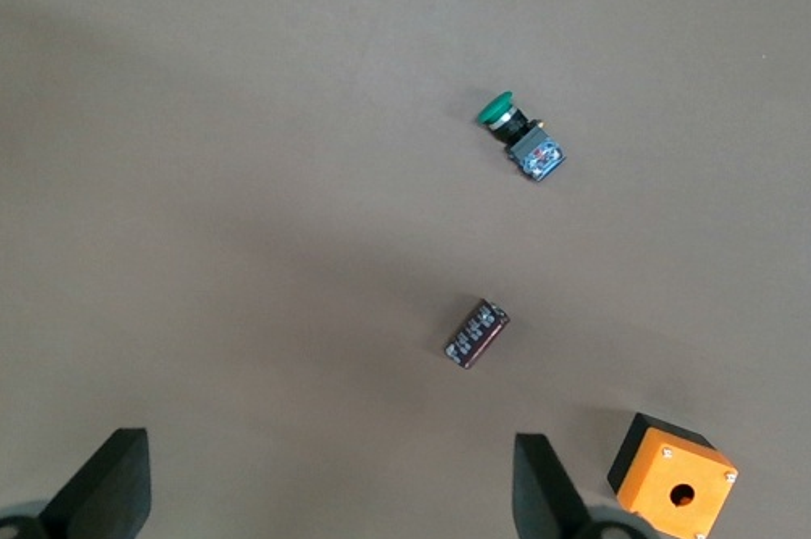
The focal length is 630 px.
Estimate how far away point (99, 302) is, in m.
0.617
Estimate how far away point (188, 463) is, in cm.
63.5
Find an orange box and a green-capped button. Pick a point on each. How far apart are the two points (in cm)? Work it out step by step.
Orange box: pixel (674, 481), depth ≈ 54.3 cm
Green-capped button: pixel (519, 136), depth ≈ 55.7 cm
Gap across the image ≈ 33.2 cm
Depth gap = 55.7 - 54.3 = 1.4 cm
Total distance = √(gap across the image² + depth gap²) = √(33.2² + 1.4²) = 33.2 cm
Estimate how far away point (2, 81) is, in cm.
59.1
